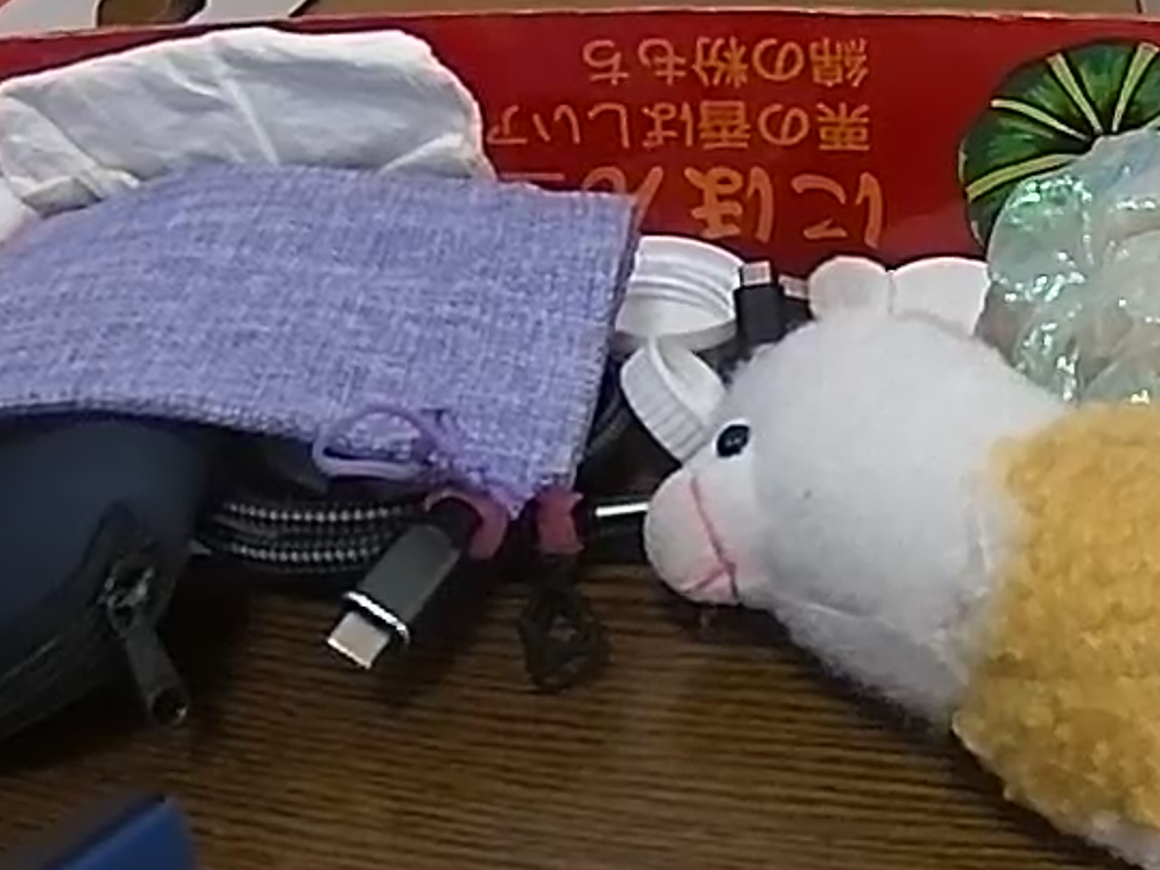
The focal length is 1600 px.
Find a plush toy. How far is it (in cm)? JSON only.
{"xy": [1148, 609], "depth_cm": 19.2}
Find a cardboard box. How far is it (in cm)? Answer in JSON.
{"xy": [792, 20], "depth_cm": 31.3}
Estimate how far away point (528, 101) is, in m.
0.333
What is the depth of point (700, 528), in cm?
24.5
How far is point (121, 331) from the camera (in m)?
0.263
